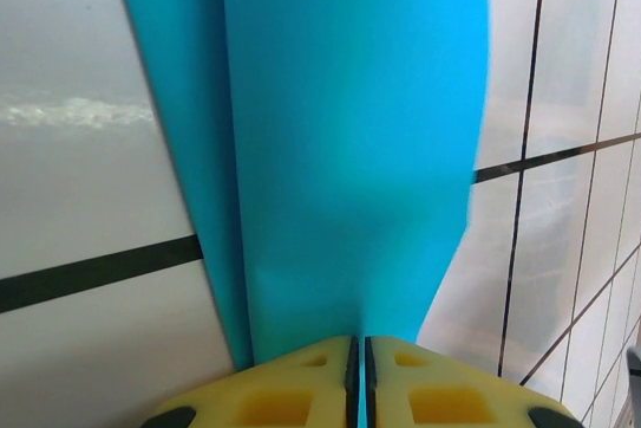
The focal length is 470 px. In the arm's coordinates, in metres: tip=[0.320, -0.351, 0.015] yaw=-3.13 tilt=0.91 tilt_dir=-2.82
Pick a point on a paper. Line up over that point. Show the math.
Paper: pixel (357, 112)
Going straight down, the gripper lands at: (332, 343)
Gap right in the image: about 0.003 m
Gap up in the image: about 0.049 m
Image right, in the arm's axes = (cos(yaw), sin(yaw)) = (cos(-3.13), sin(-3.13)) = (-1.000, -0.012)
Image up, in the arm's axes = (-sin(yaw), cos(yaw)) = (0.012, -1.000)
Move = gap right * image right + gap up * image up = 0.003 * (-1.000, -0.012) + 0.049 * (0.012, -1.000) = (-0.002, -0.049) m
New position = tip + move = (0.320, -0.351) + (-0.002, -0.049) = (0.318, -0.400) m
Distance to move = sqrt((-0.002)^2 + (-0.049)^2) = 0.049 m
Already lined up (within 0.02 m)? 0.049 >= 0.02, so no
